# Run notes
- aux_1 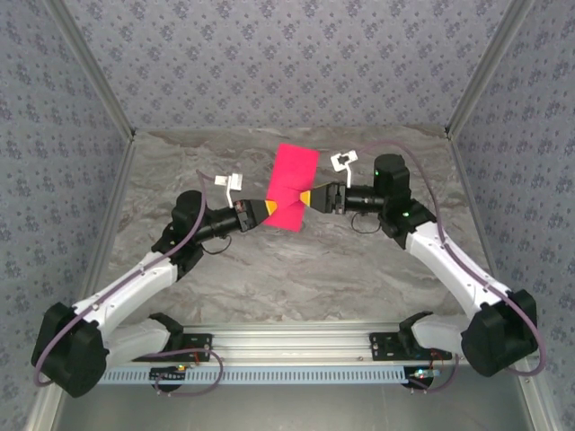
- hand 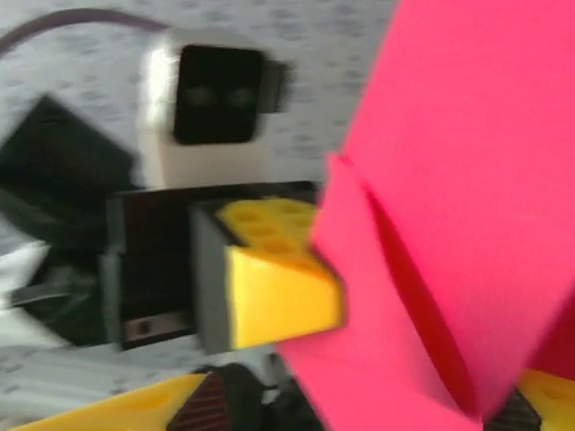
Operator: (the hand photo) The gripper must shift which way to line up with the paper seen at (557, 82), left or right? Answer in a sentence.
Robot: It's right for the paper seen at (557, 82).
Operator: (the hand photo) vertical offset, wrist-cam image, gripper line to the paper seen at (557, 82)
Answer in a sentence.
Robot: That's 5.5 cm up, gripper frame.
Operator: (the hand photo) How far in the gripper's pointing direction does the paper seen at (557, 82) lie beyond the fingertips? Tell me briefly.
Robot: Around 0.7 cm forward.
